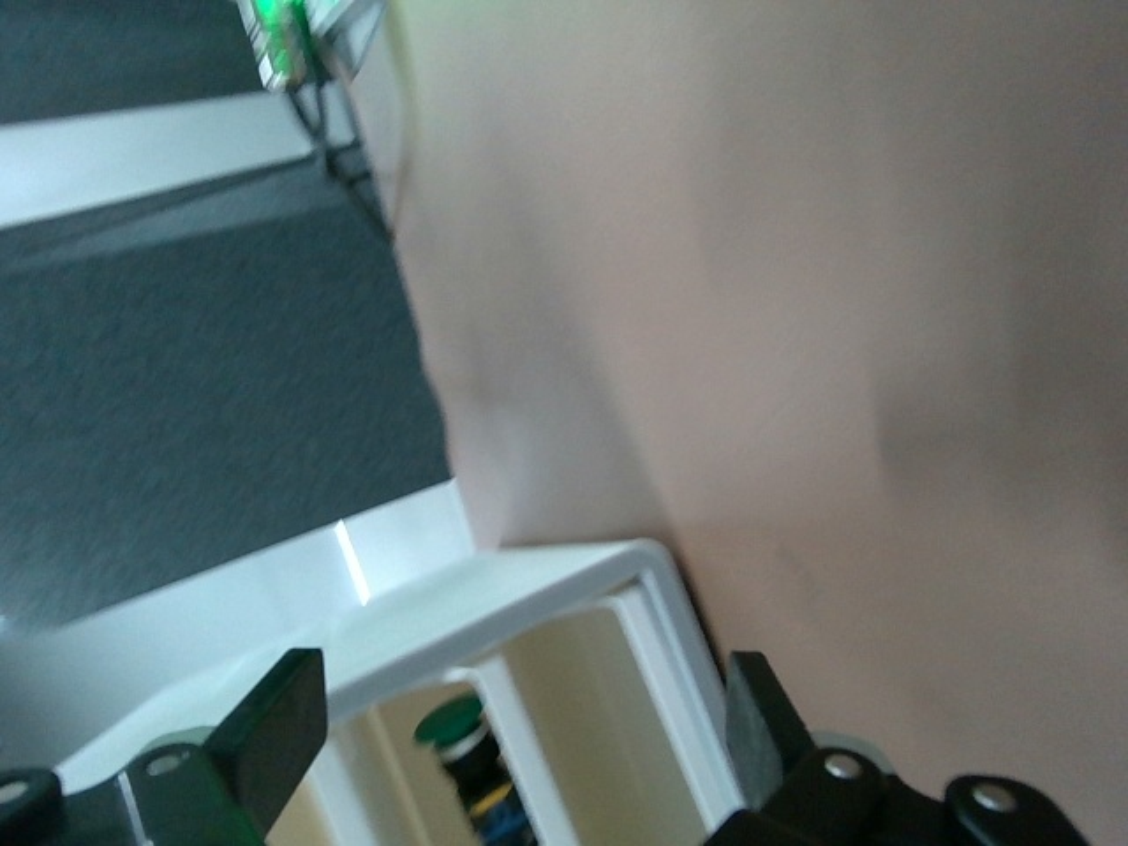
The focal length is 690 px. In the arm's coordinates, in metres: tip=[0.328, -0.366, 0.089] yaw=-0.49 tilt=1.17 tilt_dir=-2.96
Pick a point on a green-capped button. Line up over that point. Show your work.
Green-capped button: at (455, 723)
Spot straight below the gripper: (830, 533)
Gap right in the picture ≈ -0.087 m
Gap up in the picture ≈ -0.163 m
Picture right, in the arm's axes = (cos(yaw), sin(yaw)) = (cos(-0.49), sin(-0.49)) = (0.882, -0.471)
Picture up, in the arm's axes = (-sin(yaw), cos(yaw)) = (0.471, 0.882)
Move = gap right × picture right + gap up × picture up = -0.087 × (0.882, -0.471) + (-0.163) × (0.471, 0.882) = (-0.154, -0.103) m
Goal = tip + move = (0.328, -0.366) + (-0.154, -0.103) = (0.174, -0.469) m
Length of the move = √((-0.154)² + (-0.103)²) = 0.185 m
Already lined up (within 0.02 m)? 0.185 ≥ 0.02, so no
